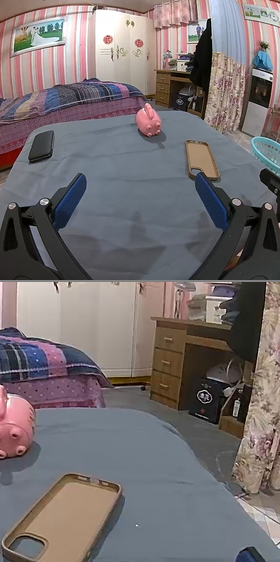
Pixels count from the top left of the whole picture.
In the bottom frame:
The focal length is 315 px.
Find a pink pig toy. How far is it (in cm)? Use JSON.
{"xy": [8, 428], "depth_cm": 41.4}
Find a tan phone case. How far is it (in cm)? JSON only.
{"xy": [66, 523], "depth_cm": 30.8}
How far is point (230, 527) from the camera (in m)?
0.32
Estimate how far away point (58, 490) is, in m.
0.36
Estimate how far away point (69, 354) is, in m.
1.43
